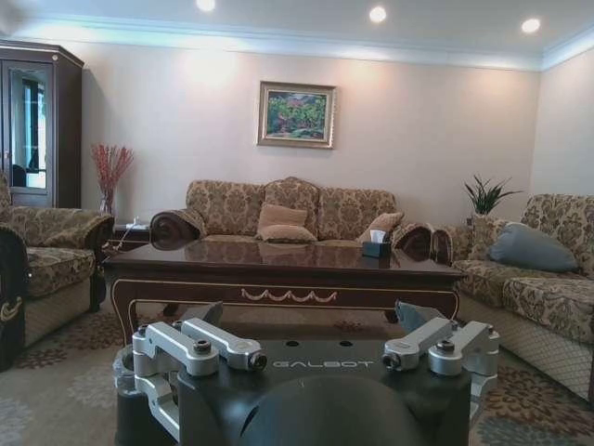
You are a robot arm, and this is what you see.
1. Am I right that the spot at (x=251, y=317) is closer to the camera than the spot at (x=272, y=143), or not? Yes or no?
yes
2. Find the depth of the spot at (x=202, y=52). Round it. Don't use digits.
three hundred sixty-seven centimetres
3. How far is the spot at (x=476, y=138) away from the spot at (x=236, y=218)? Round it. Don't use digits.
two hundred sixty-six centimetres
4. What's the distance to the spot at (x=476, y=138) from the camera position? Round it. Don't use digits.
three hundred eighty-four centimetres
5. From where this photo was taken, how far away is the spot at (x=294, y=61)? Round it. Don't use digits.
three hundred seventy-two centimetres
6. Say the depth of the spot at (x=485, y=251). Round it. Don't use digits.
two hundred forty-nine centimetres
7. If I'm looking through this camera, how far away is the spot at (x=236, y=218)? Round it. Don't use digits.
three hundred forty-six centimetres
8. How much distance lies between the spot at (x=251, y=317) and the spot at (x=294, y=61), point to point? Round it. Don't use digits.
two hundred sixty-three centimetres
